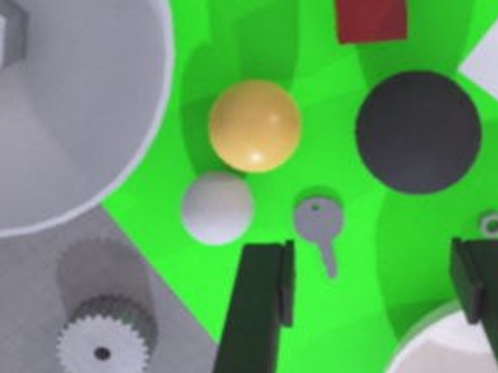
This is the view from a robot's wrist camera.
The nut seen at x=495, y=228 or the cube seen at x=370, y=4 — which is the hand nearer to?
The cube
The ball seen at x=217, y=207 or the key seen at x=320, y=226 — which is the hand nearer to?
The ball
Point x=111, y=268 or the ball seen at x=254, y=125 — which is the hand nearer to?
The ball seen at x=254, y=125
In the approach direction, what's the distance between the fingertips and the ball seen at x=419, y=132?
4.0 in
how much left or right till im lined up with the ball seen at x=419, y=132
Right 1.1 in
